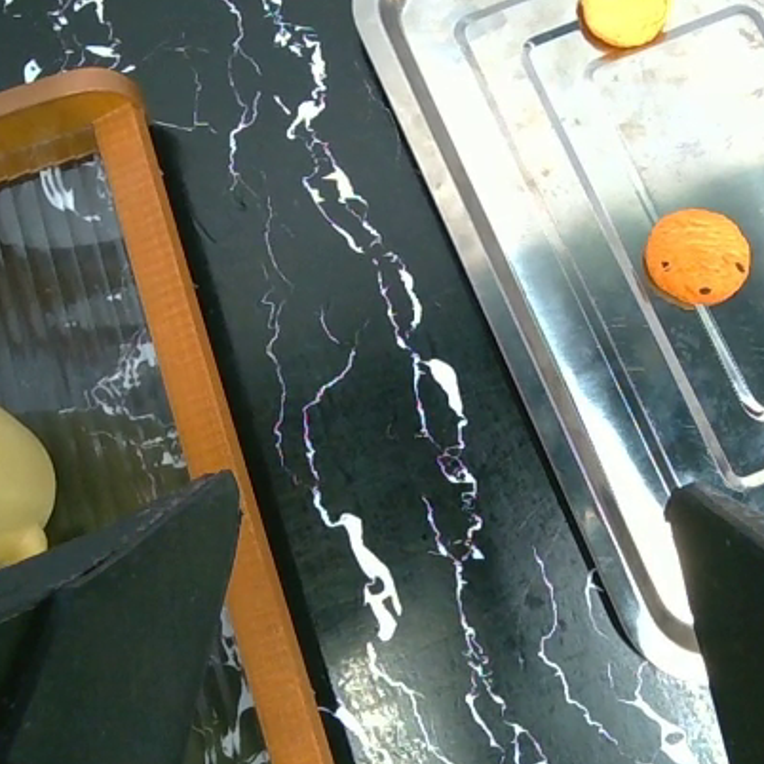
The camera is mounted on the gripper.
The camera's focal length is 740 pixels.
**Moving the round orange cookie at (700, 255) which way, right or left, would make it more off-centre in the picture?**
Right

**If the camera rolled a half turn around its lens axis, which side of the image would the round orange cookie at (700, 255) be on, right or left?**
Left

